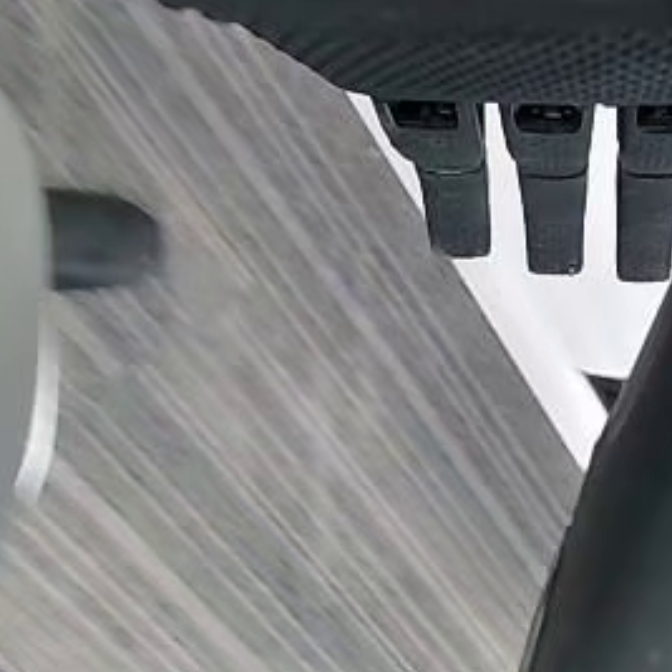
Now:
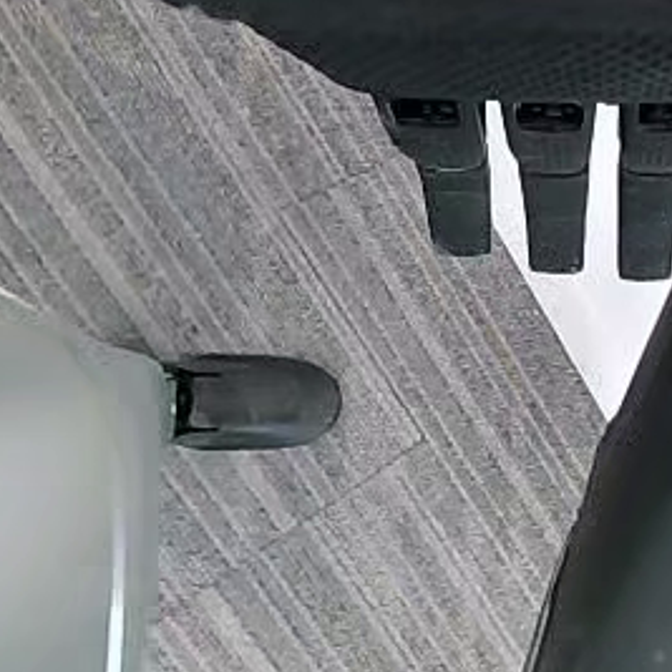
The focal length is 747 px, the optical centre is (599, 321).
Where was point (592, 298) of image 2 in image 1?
hidden
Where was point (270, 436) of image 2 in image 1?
[86, 280]
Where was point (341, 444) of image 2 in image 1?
[170, 289]
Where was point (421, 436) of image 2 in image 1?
[260, 282]
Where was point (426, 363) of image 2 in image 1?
[261, 206]
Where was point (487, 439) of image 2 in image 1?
[332, 286]
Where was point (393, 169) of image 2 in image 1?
out of view
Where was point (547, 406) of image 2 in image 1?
[396, 254]
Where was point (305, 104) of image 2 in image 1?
out of view
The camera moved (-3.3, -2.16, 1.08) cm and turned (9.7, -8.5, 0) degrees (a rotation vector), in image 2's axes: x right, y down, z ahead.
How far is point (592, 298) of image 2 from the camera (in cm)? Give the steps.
Match in image 1: hidden, so can't triangulate
Depth: about 59.7 cm
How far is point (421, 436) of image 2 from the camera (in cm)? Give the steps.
Match in image 1: (260, 282)
Lens distortion: small
Corrected for the turn = (260, 282) rotated by (-9.7, 8.5, 0) degrees = (385, 408)
Shift in x = 385 - 421 = -36 px
Pixels from centre = 385 - 599 = -214 px
Depth = (focal length * move right - pixels from centre * move ahead) / shift = (747 * (-3.3) - (-214) * 1.08) / (-36) = (-2465.1 - (-231.12)) / (-36) = -2233.98 / (-36) = 62.1 cm
